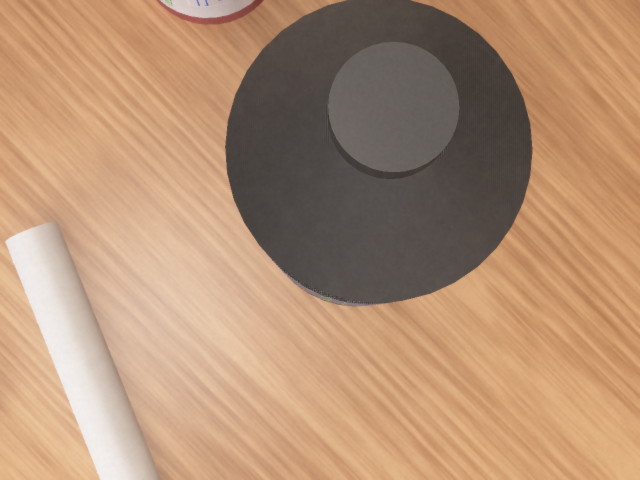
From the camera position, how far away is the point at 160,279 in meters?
0.62

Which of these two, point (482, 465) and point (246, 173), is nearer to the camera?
point (246, 173)

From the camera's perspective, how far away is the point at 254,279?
0.62m

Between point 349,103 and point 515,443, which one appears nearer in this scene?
point 349,103

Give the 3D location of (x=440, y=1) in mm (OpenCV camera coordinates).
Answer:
(56, -110, 625)

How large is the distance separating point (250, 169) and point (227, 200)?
247 mm

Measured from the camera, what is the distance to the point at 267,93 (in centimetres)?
36.9

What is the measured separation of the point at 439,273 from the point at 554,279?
0.826 ft

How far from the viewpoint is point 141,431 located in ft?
1.97

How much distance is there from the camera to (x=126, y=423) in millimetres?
593

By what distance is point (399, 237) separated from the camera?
0.36m

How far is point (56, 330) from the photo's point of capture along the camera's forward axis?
59.2 centimetres

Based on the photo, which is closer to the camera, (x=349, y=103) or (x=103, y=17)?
(x=349, y=103)

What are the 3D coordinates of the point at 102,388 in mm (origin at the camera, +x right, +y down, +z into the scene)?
(-95, 65, 592)

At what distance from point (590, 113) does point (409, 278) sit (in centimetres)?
27.5

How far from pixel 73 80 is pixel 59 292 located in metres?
0.10

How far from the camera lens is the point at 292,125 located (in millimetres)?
351

